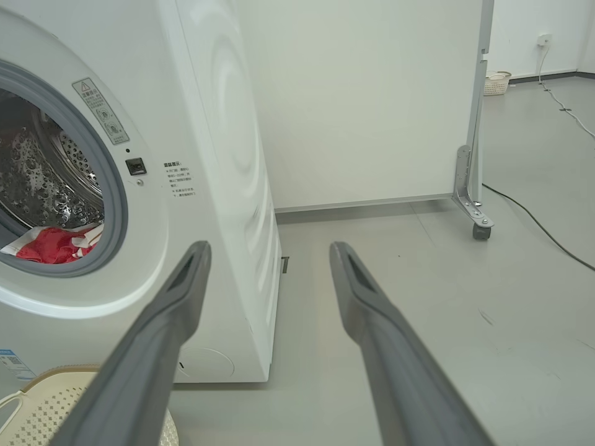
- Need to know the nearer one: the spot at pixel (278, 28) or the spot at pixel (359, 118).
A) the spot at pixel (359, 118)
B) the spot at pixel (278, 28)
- B)
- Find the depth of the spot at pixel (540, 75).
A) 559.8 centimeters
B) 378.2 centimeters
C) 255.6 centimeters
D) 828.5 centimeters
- C)
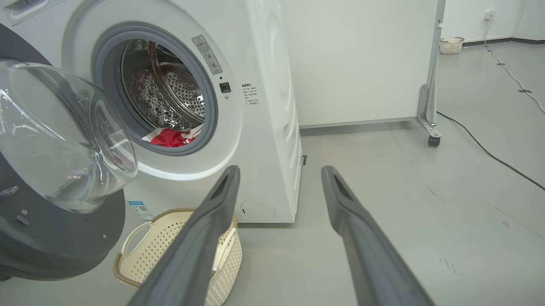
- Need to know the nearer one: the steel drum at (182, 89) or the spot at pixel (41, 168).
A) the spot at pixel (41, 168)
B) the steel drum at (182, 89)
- A)
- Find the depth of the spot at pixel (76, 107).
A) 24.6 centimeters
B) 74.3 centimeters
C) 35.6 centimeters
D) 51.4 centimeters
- C)
